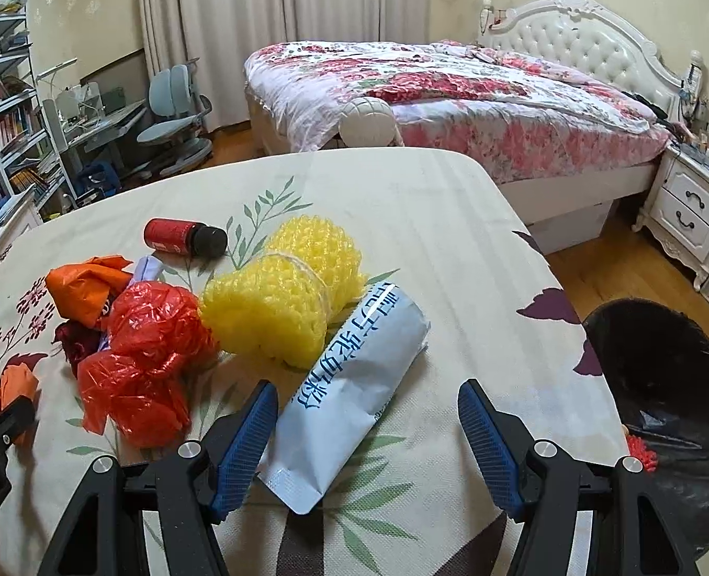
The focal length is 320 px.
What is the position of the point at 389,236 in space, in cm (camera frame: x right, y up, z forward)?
(2.2, 3.3, 20.5)

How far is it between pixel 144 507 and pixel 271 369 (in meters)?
0.086

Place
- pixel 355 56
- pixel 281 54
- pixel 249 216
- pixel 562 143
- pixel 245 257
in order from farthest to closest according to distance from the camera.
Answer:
pixel 281 54 → pixel 355 56 → pixel 562 143 → pixel 249 216 → pixel 245 257

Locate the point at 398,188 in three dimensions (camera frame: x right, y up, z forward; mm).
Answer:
(35, 81, 250)

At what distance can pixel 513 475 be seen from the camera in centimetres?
6.4

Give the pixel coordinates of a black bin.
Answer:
(682, 385)

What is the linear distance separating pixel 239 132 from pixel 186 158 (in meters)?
0.631

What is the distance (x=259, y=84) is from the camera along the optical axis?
0.978 m

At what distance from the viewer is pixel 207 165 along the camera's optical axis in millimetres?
1952

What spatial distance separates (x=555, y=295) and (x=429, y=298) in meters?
0.082

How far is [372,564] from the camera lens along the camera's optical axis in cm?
8.1

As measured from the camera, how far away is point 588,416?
11.4 centimetres

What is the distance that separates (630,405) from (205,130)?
298.2 centimetres

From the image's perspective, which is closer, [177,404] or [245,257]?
[177,404]

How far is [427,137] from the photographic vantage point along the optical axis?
1.793 ft

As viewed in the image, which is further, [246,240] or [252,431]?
[246,240]

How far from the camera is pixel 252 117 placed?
184.1 centimetres

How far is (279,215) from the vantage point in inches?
9.03
